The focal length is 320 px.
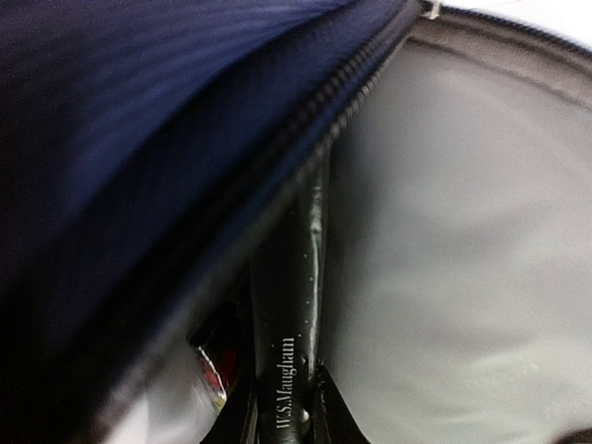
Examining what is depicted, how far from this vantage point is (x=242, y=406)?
0.218 ft

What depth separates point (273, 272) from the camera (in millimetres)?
74

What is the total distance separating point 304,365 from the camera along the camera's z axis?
73mm

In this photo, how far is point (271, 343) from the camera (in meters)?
0.074

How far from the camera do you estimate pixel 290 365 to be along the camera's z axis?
7.4 cm

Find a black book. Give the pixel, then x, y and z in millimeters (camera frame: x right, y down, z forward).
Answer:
(289, 306), at (0, 22, 74)

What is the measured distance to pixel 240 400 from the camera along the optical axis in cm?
6.8

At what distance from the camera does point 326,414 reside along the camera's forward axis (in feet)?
0.214

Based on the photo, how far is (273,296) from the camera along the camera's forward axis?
74 millimetres
